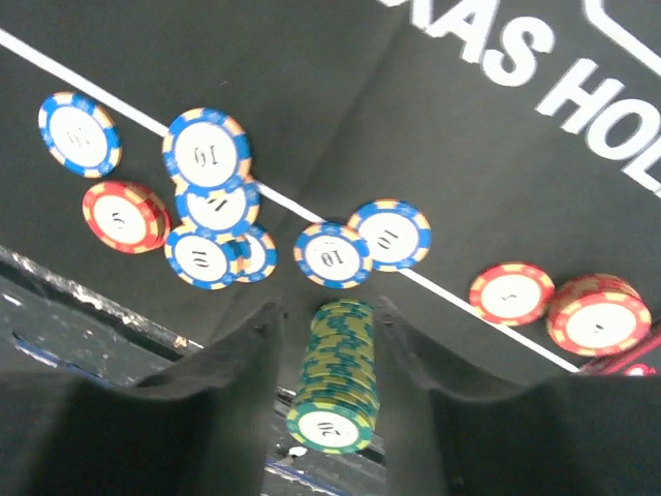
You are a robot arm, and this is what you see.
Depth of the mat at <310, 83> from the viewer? From where the picture was taken, the mat at <310, 83> is about 6.5 inches away.
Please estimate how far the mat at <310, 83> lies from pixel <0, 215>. A string stretched from the mat at <310, 83> to pixel <0, 215> would measure 8.0 inches.
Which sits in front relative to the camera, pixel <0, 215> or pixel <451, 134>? In the comparison between pixel <0, 215> and pixel <451, 134>, the closer to the camera is pixel <451, 134>.
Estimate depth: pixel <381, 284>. Relative to the camera, pixel <381, 284> sits at a depth of 8.5 inches.
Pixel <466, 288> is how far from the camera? The distance between the lens and pixel <466, 288> is 8.2 inches.
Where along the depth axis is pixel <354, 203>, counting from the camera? Relative to the camera, pixel <354, 203> sits at a depth of 7.5 inches.
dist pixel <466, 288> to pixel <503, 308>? Pixel <466, 288> and pixel <503, 308> sit about 0.9 inches from each other.
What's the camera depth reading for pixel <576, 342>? The z-distance from the camera to pixel <576, 342> is 7.7 inches.
